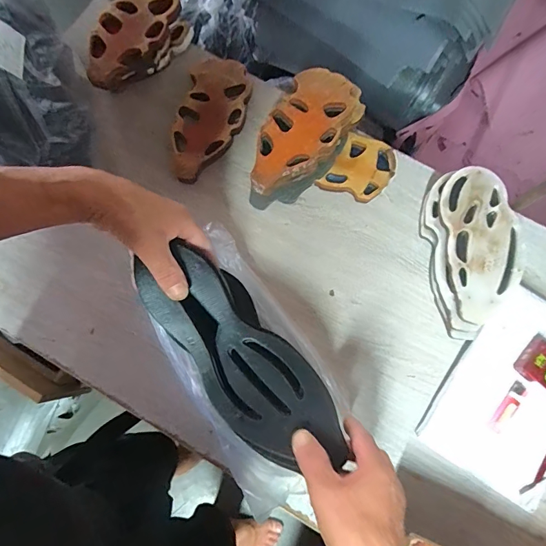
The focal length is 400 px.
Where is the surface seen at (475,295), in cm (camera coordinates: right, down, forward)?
(28.7, 3.2, 56.8)

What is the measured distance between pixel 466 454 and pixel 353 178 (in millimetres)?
444

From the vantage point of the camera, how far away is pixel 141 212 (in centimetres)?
38.7

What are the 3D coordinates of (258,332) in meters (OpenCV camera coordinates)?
(-0.016, 0.065, 0.437)

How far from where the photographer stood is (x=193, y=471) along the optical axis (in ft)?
4.08

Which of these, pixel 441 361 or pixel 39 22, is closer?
pixel 39 22

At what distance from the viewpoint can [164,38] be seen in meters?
0.65

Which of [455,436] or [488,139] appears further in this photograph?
[488,139]

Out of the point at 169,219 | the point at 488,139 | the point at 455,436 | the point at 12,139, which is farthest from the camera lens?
the point at 488,139

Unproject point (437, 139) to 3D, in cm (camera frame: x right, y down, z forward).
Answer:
(53.2, -43.2, 129.5)

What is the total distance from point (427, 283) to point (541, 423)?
253 mm

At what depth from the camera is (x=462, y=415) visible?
1.929 feet

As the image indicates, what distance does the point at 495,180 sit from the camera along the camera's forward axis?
59.8 cm

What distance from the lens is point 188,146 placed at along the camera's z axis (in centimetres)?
67.0

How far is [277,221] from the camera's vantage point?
658 millimetres

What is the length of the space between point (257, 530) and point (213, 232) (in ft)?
3.38

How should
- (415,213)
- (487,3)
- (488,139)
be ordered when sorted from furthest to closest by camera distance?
(488,139) > (487,3) > (415,213)

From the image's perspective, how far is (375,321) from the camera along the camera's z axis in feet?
2.05

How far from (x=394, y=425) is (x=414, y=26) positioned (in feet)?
3.02

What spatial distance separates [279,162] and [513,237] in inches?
13.97

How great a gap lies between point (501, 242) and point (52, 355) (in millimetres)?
687

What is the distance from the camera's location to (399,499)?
0.34m
